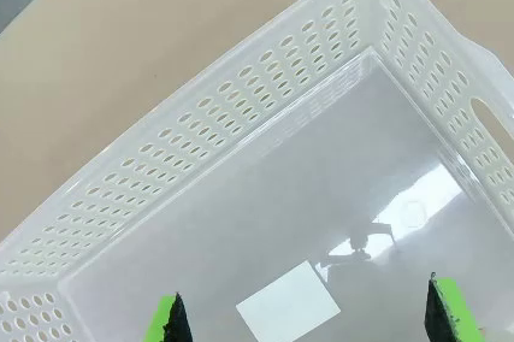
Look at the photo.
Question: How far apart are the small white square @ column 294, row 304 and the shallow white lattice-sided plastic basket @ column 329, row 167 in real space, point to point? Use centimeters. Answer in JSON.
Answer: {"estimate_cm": 8.0}

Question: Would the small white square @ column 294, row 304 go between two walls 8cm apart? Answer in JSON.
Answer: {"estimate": true}

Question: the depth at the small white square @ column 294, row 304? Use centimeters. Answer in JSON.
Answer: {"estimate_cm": 23.8}

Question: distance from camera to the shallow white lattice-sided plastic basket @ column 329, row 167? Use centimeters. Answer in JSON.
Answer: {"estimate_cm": 24.6}

